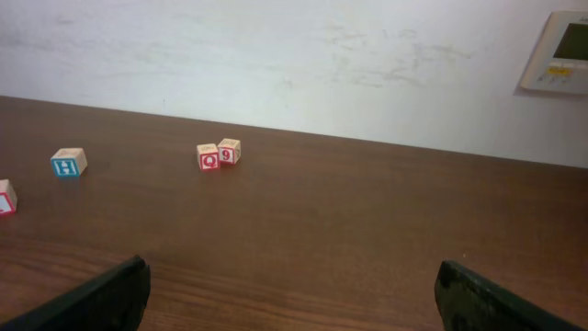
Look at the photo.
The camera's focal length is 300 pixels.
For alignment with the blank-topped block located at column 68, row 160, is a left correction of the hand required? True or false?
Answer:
True.
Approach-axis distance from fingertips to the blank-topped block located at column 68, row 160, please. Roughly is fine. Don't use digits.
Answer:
Three hundred one millimetres.
